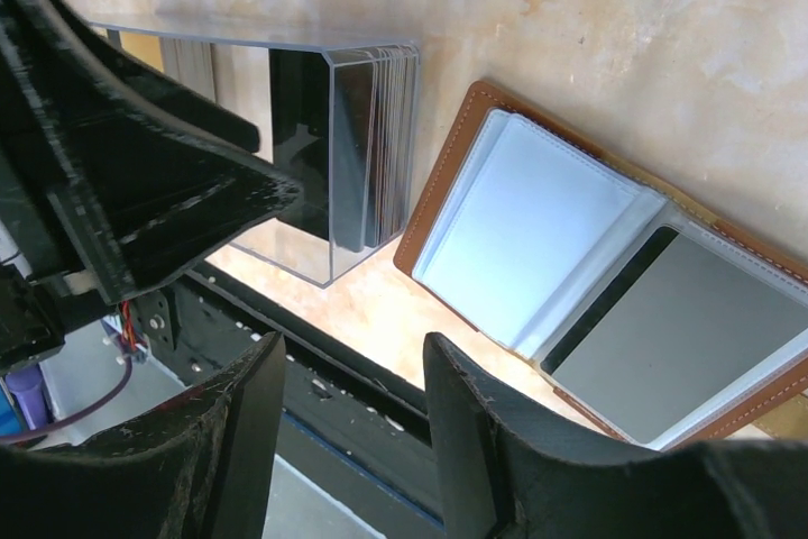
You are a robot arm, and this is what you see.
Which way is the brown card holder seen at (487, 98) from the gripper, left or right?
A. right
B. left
A
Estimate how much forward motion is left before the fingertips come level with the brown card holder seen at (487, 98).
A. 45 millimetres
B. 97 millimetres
B
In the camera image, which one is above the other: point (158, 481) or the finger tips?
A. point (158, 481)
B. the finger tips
B
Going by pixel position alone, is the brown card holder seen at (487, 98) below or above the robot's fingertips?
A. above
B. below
A
